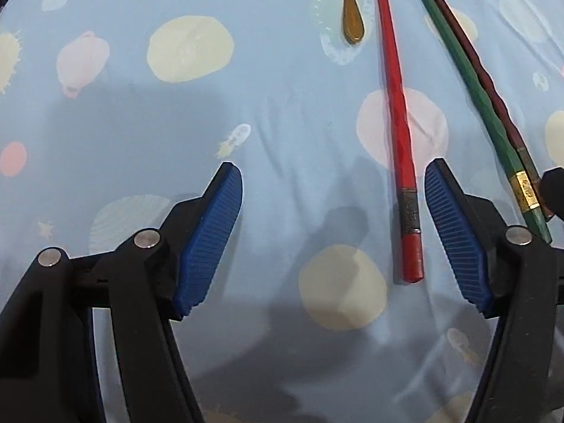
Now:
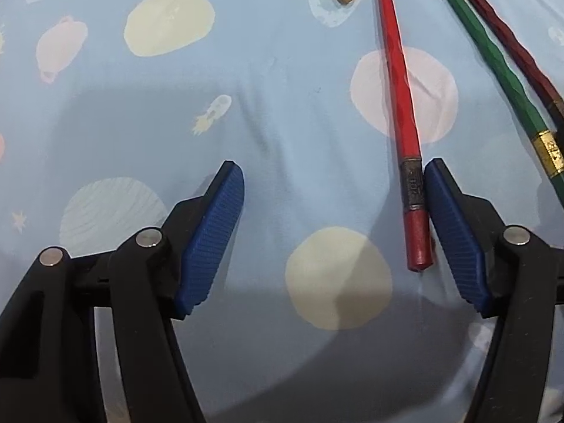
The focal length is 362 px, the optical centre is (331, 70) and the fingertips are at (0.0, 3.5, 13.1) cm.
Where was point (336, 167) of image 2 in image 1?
[343, 194]
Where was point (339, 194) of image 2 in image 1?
[344, 218]
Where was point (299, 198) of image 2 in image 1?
[310, 220]
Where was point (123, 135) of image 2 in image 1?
[150, 155]
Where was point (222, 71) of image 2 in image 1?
[242, 101]
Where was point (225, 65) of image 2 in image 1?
[245, 96]
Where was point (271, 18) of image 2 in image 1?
[286, 53]
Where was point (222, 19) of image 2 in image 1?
[241, 50]
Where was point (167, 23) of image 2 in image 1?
[190, 51]
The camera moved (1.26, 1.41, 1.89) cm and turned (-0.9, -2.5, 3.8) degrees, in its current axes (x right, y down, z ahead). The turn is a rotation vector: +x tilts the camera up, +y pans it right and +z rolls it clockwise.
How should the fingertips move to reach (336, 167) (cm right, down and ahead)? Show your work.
Same point in image 1: (343, 194)
Lens distortion: small
With the camera's turn undone = (343, 194) rotated by (0.9, 2.5, -3.8) degrees = (367, 186)
Disparity in x = 367 - 336 = 31 px
Pixels from centre = 367 - 331 = 36 px
Depth = (focal length * move right - pixels from centre * move ahead) / disparity = (362 * 1.26 - 36 * 1.89) / 31 = (456.12 - 68.04) / 31 = 388.08 / 31 = 12.5 cm
Right of the camera = (x - centre x) * depth / focal length = (336 - 331) * 12.5 / 362 = 0.2 cm
Down from the camera = (y - centre y) * depth / focal length = (167 - 70) * 12.5 / 362 = 3.3 cm
Offset = (right, down, depth) - fingertips = (0.2, 3.3, 12.5) - (0.0, 3.5, 13.1) = (0.2, -0.2, -0.6) cm
If I closed now, would that point be between the fingertips? yes
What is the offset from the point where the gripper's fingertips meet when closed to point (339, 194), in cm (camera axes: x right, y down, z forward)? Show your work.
Same point in image 1: (344, 218)
Lens distortion: small
With the camera's turn undone = (344, 218) rotated by (0.9, 2.5, -3.8) degrees = (369, 210)
Disparity in x = 369 - 339 = 30 px
Pixels from centre = 369 - 331 = 38 px
Depth = (focal length * move right - pixels from centre * move ahead) / disparity = (362 * 1.26 - 38 * 1.89) / 30 = (456.12 - 71.82) / 30 = 384.3 / 30 = 12.8 cm
Right of the camera ~ 0.3 cm
Down from the camera ~ 4.6 cm
Offset = (right, down, depth) - fingertips = (0.3, 4.6, 12.8) - (0.0, 3.5, 13.1) = (0.3, 1.1, -0.3) cm
If I closed now, would that point be between the fingertips? maybe
